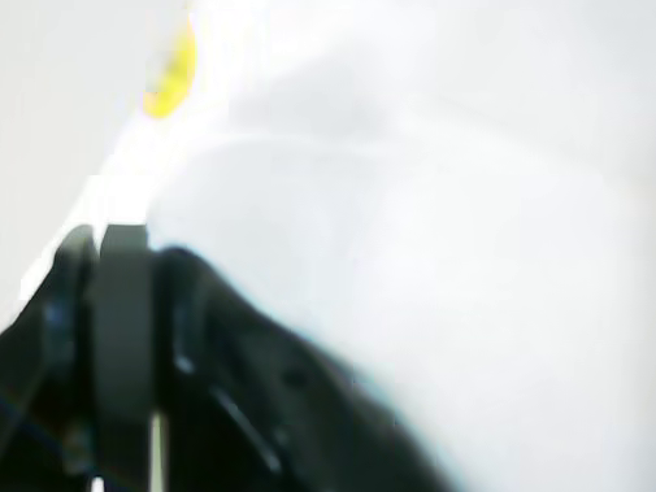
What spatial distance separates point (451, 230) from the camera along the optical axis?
13.2 centimetres

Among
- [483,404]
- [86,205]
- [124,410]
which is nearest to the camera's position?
[124,410]

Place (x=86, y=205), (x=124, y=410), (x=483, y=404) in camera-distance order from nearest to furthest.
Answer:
1. (x=124, y=410)
2. (x=483, y=404)
3. (x=86, y=205)

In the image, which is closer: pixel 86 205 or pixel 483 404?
pixel 483 404

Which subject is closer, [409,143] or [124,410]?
[124,410]

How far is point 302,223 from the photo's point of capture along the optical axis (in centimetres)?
16.3

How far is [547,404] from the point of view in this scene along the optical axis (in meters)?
0.115

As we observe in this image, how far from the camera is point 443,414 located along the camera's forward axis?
0.127 meters

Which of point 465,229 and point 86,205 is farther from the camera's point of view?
point 86,205

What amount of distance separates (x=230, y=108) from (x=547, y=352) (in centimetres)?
11.1

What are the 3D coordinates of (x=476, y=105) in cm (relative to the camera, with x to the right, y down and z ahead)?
(2.4, -2.3, 13.0)

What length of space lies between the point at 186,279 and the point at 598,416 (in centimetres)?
6.2

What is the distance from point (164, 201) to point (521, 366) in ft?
0.431

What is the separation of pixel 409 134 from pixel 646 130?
0.143 ft

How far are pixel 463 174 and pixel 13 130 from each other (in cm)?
31.8

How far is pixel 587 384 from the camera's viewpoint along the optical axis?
0.110m

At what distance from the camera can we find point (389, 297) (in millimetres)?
140

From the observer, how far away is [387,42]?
0.485 feet

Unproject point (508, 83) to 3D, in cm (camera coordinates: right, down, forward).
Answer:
(2.8, -2.6, 12.5)

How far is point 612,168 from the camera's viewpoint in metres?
0.111

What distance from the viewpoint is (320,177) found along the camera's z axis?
0.161 metres

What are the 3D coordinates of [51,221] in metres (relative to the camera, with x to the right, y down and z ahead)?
(-0.128, -0.012, 0.316)
